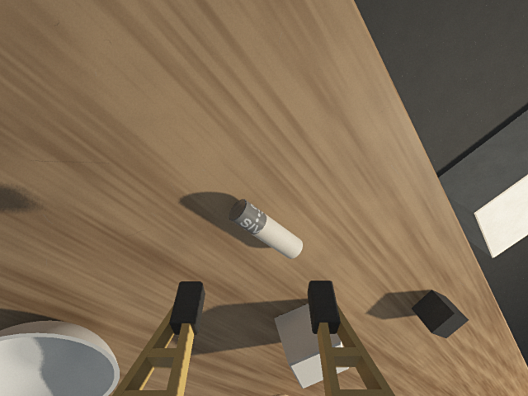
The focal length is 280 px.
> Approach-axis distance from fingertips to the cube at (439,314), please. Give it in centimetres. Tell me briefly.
Looks like 5.0 cm.
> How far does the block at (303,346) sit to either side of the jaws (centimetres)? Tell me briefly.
It's 3.1 cm right.
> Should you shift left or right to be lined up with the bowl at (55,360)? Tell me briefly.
I'm going with left.
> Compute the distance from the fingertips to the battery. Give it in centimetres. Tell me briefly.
4.0 cm.
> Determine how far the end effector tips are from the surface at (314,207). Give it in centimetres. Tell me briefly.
The surface at (314,207) is 7.1 cm away.
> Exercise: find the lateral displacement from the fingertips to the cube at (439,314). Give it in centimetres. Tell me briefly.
15.5 cm right or so.
